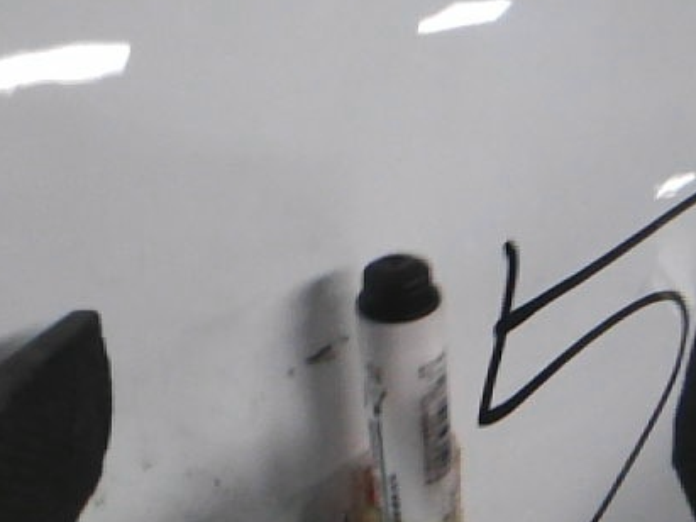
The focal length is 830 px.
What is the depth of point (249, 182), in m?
0.155
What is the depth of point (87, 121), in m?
0.134
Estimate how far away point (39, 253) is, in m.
0.135
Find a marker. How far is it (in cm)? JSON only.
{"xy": [410, 412], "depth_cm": 16.5}
